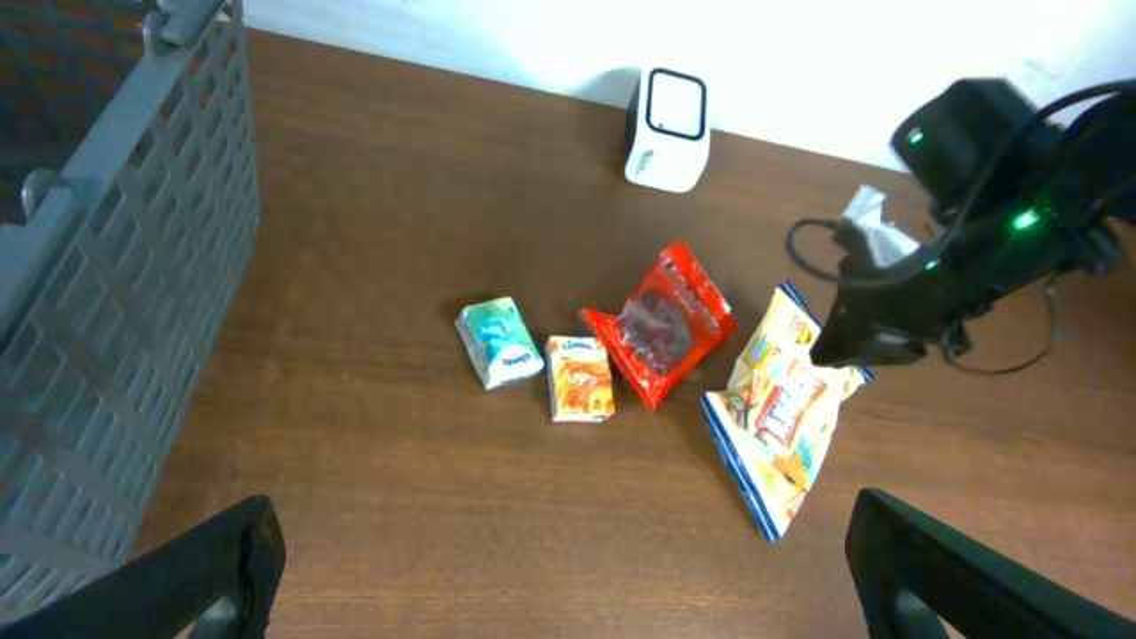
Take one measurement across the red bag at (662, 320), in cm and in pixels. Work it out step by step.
Real size ≈ 9.6 cm
Edge pixels: (637, 287), (695, 364)
Size in the image = √((695 − 637)² + (364 − 287)²) = 96 px
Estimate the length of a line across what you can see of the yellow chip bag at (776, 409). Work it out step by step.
Real size ≈ 11.0 cm
Edge pixels: (730, 378), (827, 444)
Size in the image = √((827 − 730)² + (444 − 378)²) = 117 px
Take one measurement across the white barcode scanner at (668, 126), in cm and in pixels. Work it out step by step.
Real size ≈ 13.3 cm
Edge pixels: (666, 188), (670, 71)
Size in the image = √((670 − 666)² + (188 − 71)²) = 117 px
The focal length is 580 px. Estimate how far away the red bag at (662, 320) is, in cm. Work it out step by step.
Distance from the camera = focal length × real size / size in the image = 580 × 9.6 / 96 = 58.0 cm
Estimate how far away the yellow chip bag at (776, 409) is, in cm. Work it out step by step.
Distance from the camera = focal length × real size / size in the image = 580 × 11.0 / 117 = 54.5 cm
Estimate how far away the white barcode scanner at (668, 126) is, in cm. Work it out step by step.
Distance from the camera = focal length × real size / size in the image = 580 × 13.3 / 117 = 65.9 cm
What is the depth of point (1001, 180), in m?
0.345
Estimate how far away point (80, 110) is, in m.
0.472
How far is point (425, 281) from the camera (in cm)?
54.2
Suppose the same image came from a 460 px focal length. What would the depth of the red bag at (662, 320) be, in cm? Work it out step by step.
Distance from the camera = focal length × real size / size in the image = 460 × 9.6 / 96 = 46.0 cm
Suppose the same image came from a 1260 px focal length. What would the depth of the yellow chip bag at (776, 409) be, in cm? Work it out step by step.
Distance from the camera = focal length × real size / size in the image = 1260 × 11.0 / 117 = 118.5 cm
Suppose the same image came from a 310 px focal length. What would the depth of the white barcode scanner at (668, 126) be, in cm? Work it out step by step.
Distance from the camera = focal length × real size / size in the image = 310 × 13.3 / 117 = 35.2 cm
